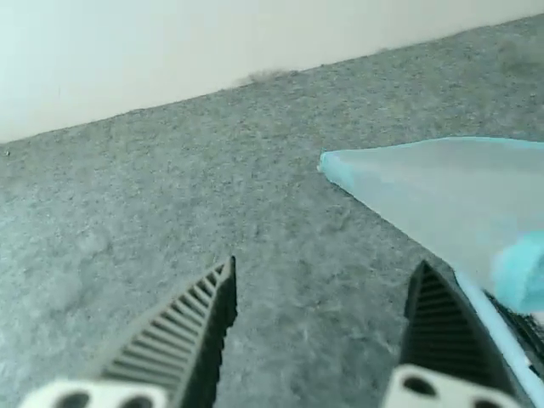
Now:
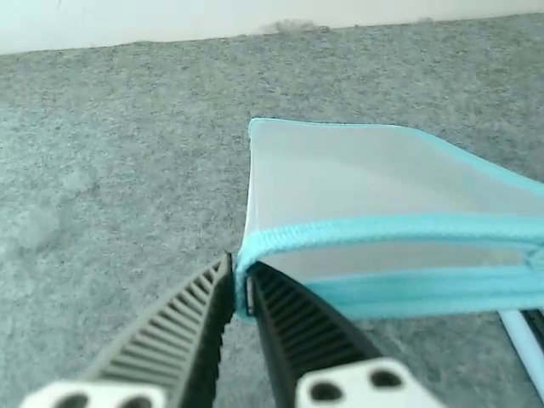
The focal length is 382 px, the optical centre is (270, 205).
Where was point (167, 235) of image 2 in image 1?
[176, 280]
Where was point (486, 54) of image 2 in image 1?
[440, 73]
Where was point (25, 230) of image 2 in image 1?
[53, 294]
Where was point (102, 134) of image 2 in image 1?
[110, 198]
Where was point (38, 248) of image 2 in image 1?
[66, 308]
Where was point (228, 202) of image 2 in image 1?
[226, 243]
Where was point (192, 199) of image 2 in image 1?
[194, 245]
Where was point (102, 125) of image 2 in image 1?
[109, 190]
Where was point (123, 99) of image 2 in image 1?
[124, 164]
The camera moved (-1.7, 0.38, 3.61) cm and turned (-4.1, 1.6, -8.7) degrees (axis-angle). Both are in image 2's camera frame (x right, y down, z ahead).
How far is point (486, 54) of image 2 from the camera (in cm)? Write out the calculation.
In image 1: (440, 73)
Lens distortion: small
With the camera's turn undone = (440, 73) rotated by (4.1, -1.6, 8.7) degrees = (452, 71)
Parallax in x = 452 - 486 = -34 px
Pixels from centre = 452 - 270 = 182 px
Depth = (focal length * move right - pixels from centre * move ahead) / parallax = (382 * (-1.7) - 182 * 3.61) / (-34) = (-649.4 - 657.02) / (-34) = -1306.42 / (-34) = 38.4 cm
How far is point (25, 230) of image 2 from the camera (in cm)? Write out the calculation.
In image 1: (53, 294)
Lens distortion: small
With the camera's turn undone = (53, 294) rotated by (4.1, -1.6, 8.7) degrees = (32, 232)
Parallax in x = 32 - 25 = 7 px, too small to triangulate
Estimated depth: about 26.9 cm
